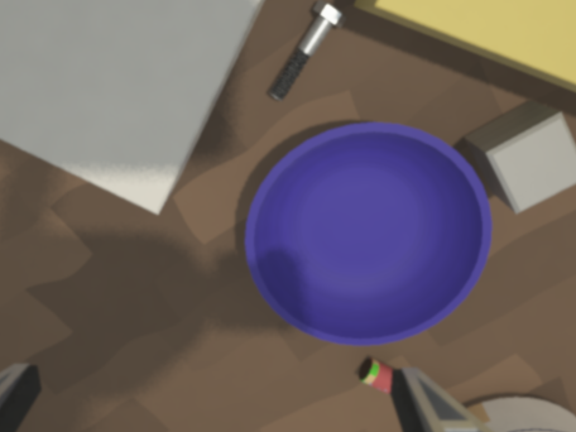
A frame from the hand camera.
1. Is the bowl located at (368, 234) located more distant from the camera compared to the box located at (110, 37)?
yes
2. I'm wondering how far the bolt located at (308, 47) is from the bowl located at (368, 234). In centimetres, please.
roughly 7.2 cm
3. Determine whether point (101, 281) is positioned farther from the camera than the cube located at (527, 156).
yes
